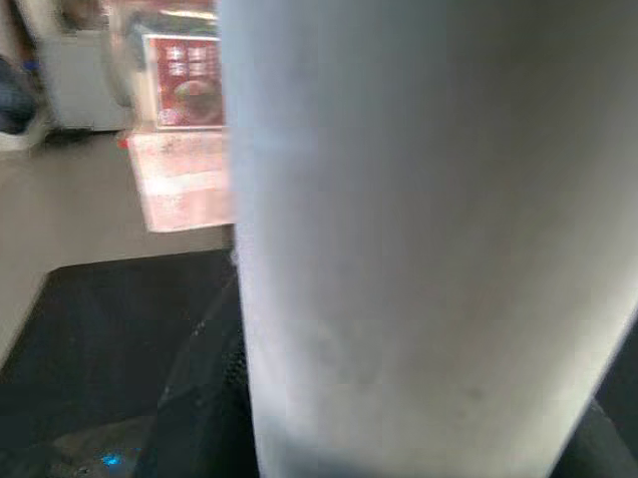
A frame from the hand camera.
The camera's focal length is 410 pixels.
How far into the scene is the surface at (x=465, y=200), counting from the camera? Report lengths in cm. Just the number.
4.8
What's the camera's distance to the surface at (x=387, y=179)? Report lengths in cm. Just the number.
4.9
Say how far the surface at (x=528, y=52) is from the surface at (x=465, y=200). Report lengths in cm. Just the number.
1.7
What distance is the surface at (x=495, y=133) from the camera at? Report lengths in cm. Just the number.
4.4
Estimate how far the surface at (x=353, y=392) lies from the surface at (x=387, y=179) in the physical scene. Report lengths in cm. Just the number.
3.4
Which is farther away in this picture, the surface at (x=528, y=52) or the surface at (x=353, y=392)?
surface at (x=353, y=392)
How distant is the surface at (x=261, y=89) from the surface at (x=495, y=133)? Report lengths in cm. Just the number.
2.9
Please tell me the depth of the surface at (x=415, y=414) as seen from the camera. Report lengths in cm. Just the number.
6.2
